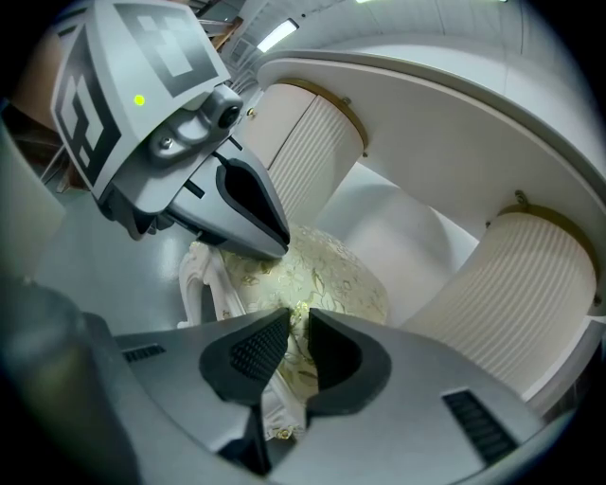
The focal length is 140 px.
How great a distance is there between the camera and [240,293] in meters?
0.12

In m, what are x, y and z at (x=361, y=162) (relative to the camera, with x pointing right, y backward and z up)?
(0.294, -0.635, 0.378)

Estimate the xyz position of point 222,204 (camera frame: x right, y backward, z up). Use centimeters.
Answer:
(-5.3, -8.7, 2.3)

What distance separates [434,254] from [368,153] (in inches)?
18.77

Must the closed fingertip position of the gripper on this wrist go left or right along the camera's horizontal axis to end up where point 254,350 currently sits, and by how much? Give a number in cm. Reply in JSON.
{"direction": "left", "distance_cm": 2.0}

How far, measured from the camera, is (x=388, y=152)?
0.37 m

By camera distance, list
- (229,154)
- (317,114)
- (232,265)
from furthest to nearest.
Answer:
1. (317,114)
2. (232,265)
3. (229,154)

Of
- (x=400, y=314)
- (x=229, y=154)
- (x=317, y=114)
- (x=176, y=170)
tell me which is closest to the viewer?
(x=176, y=170)

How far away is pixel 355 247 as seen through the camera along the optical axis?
0.67 meters

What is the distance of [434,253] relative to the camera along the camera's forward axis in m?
0.45

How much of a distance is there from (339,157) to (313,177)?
0.319 feet

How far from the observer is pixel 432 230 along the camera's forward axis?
1.514ft

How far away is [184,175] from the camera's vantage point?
0.212 ft

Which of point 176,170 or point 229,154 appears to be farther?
point 229,154

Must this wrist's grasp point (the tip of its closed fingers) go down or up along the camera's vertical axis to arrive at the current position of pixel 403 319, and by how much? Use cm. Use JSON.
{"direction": "down", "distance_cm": 28.5}

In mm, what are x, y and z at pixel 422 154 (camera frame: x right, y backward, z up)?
(296, -259, 204)

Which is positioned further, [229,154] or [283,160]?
[283,160]

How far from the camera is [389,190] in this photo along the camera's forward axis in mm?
600

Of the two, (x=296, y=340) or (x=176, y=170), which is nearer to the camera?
(x=176, y=170)

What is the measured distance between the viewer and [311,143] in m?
0.32

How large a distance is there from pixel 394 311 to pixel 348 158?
0.62 meters

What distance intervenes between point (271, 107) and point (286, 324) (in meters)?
0.46

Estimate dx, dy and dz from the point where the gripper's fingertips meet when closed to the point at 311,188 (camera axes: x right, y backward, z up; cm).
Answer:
(3.2, -28.7, 19.6)

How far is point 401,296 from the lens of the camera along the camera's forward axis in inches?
19.78

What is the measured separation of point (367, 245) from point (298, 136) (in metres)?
0.54

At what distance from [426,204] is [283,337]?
2.259ft

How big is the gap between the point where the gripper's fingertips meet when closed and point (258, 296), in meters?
0.04
